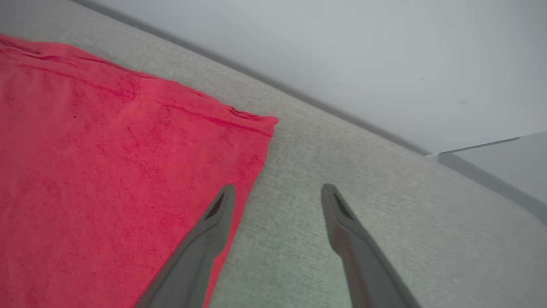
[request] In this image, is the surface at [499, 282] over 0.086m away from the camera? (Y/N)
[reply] Y.
